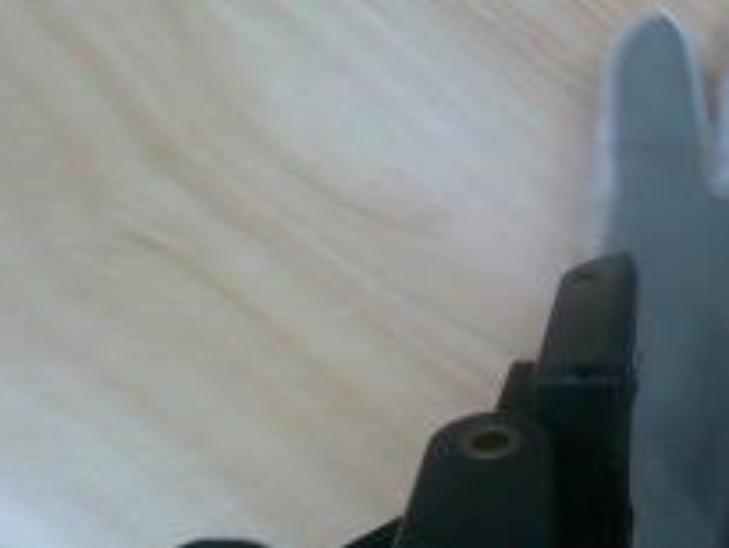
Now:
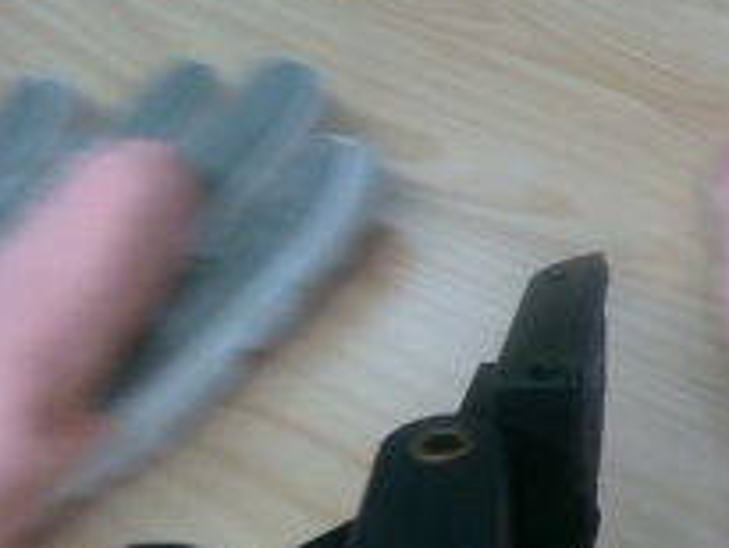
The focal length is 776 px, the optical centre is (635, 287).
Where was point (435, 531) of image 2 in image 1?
on the gripper
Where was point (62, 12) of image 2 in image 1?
out of view
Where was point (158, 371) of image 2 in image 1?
out of view
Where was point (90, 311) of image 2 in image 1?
out of view
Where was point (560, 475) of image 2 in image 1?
on the gripper
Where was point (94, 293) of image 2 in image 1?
out of view
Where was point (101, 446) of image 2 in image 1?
out of view
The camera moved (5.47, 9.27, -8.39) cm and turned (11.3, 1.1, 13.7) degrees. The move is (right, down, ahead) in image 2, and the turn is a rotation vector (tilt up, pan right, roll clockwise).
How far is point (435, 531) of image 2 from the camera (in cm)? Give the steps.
Same point in image 1: it moves with the camera, so can't triangulate
Estimated depth ≈ 5.9 cm
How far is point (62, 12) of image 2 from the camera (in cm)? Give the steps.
Same point in image 1: out of view, so can't triangulate
Estimated depth ≈ 27.3 cm
